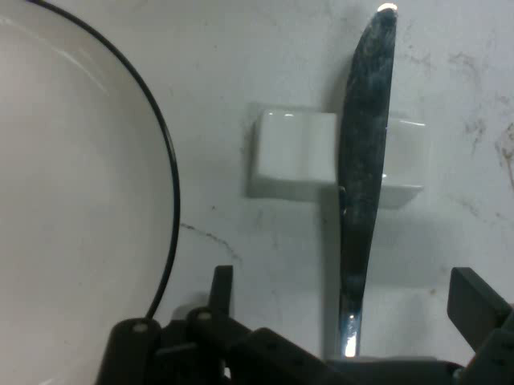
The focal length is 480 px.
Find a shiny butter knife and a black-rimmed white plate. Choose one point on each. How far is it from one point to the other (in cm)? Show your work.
Shiny butter knife: pixel (363, 176), depth ~ 19.4 cm
Black-rimmed white plate: pixel (72, 200), depth ~ 20.7 cm
Offset across the image ~ 12.1 cm
Depth offset = 20.7 - 19.4 = 1.3 cm
Total distance = sqrt(offset across the image**2 + depth offset**2) = sqrt(12.1**2 + 1.3**2) = 12.2 cm
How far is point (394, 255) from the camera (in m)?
0.21
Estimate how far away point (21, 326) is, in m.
0.20
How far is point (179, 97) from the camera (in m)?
0.22
